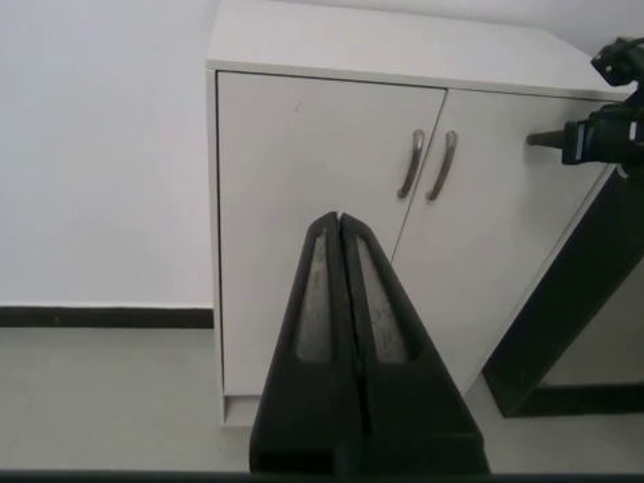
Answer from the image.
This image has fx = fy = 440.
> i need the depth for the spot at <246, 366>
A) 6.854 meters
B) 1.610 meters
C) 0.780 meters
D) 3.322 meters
C)
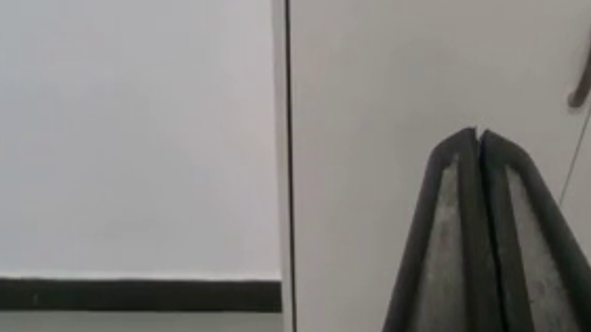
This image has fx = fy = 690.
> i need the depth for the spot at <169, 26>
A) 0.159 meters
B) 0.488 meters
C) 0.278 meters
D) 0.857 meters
D)
